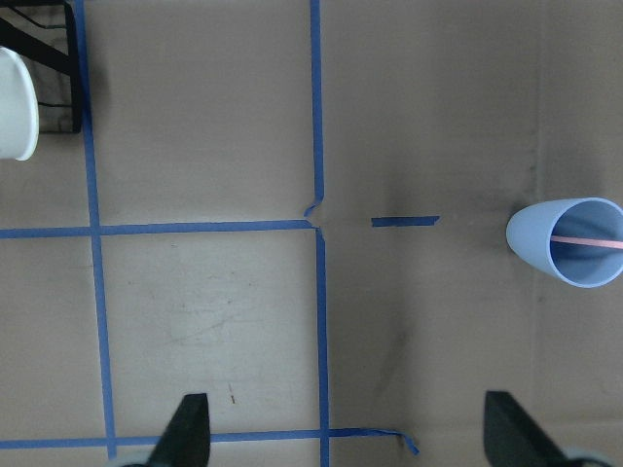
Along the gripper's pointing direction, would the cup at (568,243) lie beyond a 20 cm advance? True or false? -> true
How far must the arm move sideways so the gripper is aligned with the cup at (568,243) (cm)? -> 25.3 cm right, roughly.
